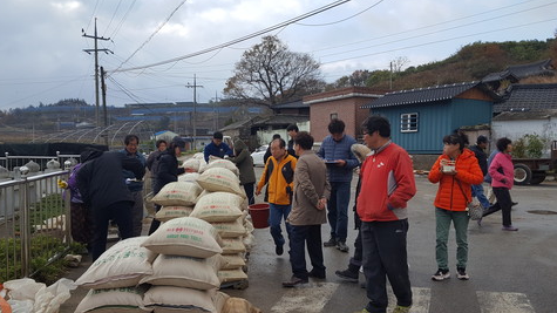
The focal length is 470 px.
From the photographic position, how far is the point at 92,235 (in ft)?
21.1

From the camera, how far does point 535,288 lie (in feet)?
16.7

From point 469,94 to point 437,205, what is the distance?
19.7m

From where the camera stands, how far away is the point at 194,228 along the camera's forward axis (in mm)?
4093

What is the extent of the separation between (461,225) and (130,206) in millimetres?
3871

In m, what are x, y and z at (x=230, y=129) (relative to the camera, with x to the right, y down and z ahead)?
(-4.70, -2.61, 45.52)

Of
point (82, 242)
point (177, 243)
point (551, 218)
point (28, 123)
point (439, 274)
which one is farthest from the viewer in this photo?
point (28, 123)

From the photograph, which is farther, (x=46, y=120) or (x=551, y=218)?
(x=46, y=120)

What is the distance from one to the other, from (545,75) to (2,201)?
41.0 meters

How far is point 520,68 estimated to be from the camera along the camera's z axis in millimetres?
40775

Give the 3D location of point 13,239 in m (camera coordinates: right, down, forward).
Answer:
(-2.80, 0.88, 4.83)

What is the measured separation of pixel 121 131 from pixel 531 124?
23195mm

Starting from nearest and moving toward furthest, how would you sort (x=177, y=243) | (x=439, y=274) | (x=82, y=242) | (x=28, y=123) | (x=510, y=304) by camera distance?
1. (x=177, y=243)
2. (x=510, y=304)
3. (x=439, y=274)
4. (x=82, y=242)
5. (x=28, y=123)

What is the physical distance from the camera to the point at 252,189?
905 centimetres

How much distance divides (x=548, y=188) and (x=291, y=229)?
44.4ft

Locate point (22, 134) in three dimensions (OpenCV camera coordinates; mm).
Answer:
(-24141, -2106, 43462)

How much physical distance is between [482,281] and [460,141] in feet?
5.36

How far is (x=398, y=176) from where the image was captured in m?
4.08

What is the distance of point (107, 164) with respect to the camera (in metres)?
5.31

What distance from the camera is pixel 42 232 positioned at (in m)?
5.63

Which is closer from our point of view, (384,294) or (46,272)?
(384,294)

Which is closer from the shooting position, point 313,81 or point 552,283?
point 552,283

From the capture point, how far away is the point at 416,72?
177 ft
